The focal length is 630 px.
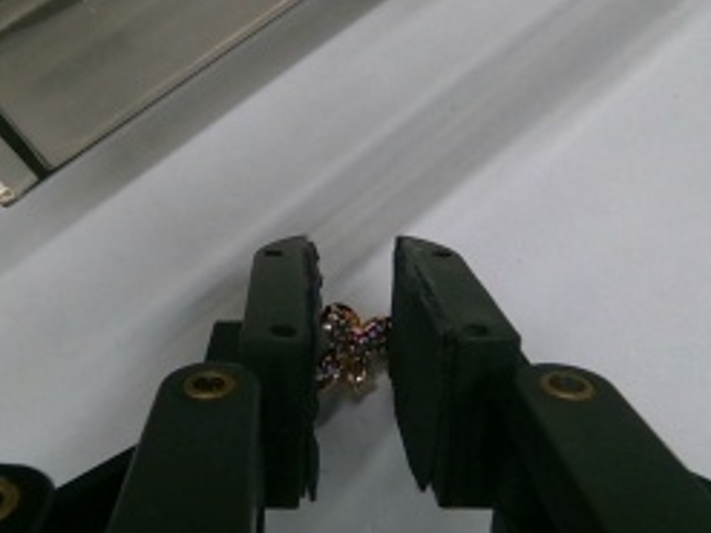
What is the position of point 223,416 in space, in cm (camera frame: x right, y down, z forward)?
(-1.5, 1.6, 6.7)

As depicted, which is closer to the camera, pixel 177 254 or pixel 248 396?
pixel 248 396

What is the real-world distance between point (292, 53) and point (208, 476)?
0.097 metres

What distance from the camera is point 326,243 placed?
117 mm

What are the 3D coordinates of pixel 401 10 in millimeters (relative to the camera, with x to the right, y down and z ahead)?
(10, -55, 136)

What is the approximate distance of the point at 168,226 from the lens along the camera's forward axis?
4.59 inches

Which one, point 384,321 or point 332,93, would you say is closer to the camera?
point 384,321

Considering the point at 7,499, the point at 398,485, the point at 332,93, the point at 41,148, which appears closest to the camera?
the point at 7,499

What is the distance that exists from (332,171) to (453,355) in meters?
0.056

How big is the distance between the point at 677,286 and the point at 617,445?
6.4cm

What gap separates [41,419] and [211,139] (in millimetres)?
61

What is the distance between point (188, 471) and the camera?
0.194 feet

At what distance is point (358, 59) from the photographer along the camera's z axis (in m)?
0.132

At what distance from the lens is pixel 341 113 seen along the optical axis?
0.127 meters

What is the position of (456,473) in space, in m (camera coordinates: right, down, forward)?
(0.013, 0.027, 0.082)

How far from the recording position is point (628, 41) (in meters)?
0.137

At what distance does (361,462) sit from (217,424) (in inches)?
1.76

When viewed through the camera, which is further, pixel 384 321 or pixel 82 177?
pixel 82 177

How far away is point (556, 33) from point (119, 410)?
11.6 cm

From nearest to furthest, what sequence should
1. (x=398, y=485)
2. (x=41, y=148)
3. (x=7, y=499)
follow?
(x=7, y=499) → (x=41, y=148) → (x=398, y=485)

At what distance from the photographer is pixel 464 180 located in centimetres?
12.4

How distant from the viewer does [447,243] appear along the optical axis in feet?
0.390

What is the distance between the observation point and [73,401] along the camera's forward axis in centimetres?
10.4
